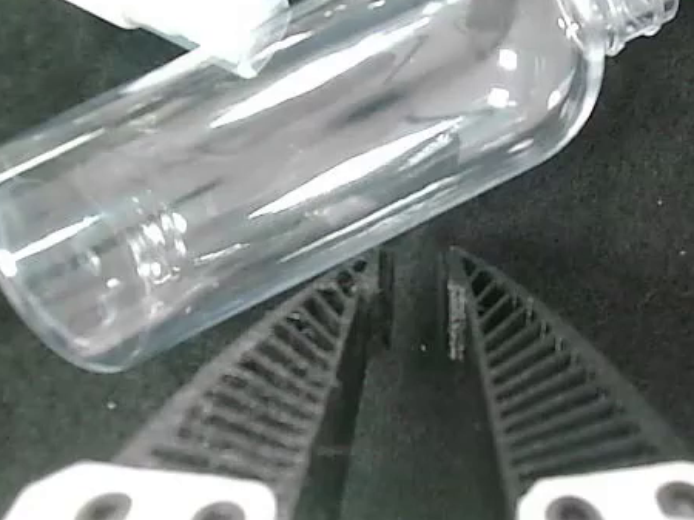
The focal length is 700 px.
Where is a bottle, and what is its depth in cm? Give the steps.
Position in the image: (201, 189)
Endpoints: (281, 14), (390, 238)
Size in the image = sqrt((390 - 281)^2 + (238 - 14)^2) = 249 px
True size: about 4.6 cm
Distance = focal length * true size / size in the image = 700 * 4.6 / 249 = 12.9 cm
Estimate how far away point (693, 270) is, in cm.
13.9
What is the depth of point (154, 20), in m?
0.126
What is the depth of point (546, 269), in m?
0.139
